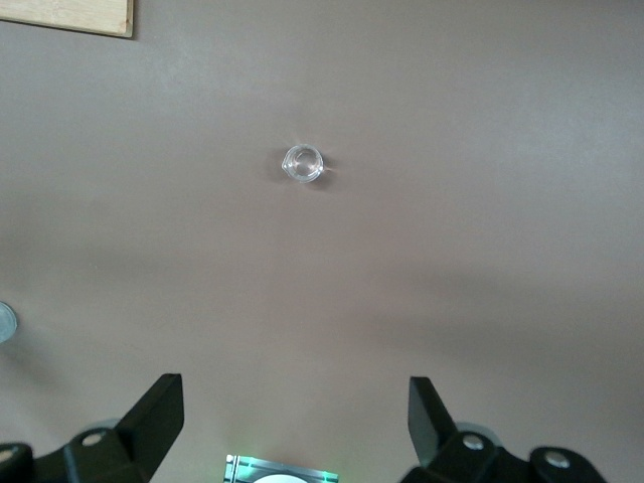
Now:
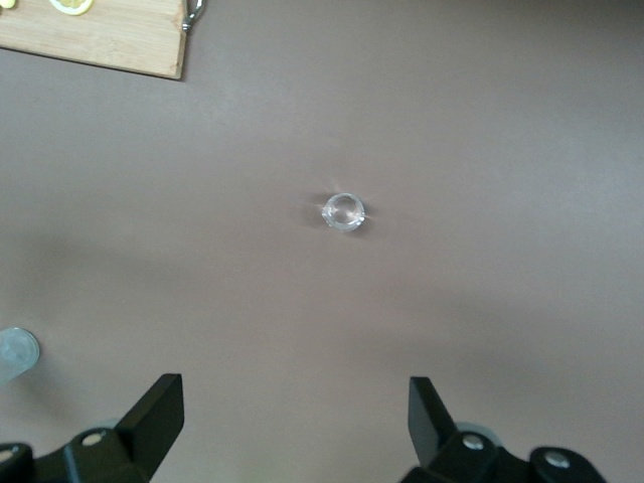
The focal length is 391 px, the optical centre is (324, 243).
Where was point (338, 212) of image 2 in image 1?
[300, 166]
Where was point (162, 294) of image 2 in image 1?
[134, 257]
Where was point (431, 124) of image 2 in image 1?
[386, 71]
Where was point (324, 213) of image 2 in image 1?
[284, 165]
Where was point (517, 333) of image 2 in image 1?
[481, 275]
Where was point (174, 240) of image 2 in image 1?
[141, 203]
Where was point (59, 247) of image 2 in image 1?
[26, 216]
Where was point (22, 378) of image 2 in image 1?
[3, 349]
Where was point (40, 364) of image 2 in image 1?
[19, 334]
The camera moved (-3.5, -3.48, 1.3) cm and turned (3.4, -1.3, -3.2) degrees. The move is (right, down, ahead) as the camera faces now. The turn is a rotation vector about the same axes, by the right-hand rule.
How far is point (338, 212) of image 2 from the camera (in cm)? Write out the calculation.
Match in image 1: (300, 166)
Lens distortion: small
Without the rotation = (300, 166) rotated by (-3.4, 1.3, 3.2) degrees = (313, 189)
Shift in x = 313 - 338 = -25 px
Pixels from centre = 313 - 324 = -11 px
Depth = (focal length * move right - pixels from centre * move ahead) / shift = (391 * (-3.5) - (-11) * 1.3) / (-25) = (-1368.5 - (-14.3)) / (-25) = -1354.2 / (-25) = 54.2 cm
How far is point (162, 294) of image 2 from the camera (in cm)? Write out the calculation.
Match in image 1: (134, 257)
Lens distortion: small
Without the rotation = (134, 257) rotated by (-3.4, 1.3, 3.2) degrees = (143, 270)
Shift in y = 270 - 294 = -24 px
Pixels from centre = 270 - 243 = 27 px
Depth = (focal length * move down - pixels from centre * move ahead) / shift = (391 * (-3.48) - 27 * 1.3) / (-24) = (-1360.68 - 35.1) / (-24) = -1395.78 / (-24) = 58.2 cm
